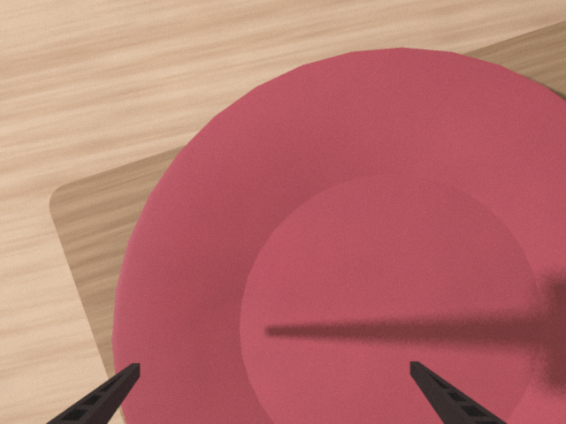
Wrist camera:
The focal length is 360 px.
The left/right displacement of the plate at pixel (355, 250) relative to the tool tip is 3.8 centimetres to the right.
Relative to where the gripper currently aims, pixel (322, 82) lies 2.0 centimetres to the right and 11.4 centimetres up.
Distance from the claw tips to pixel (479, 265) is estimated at 11.1 centimetres.
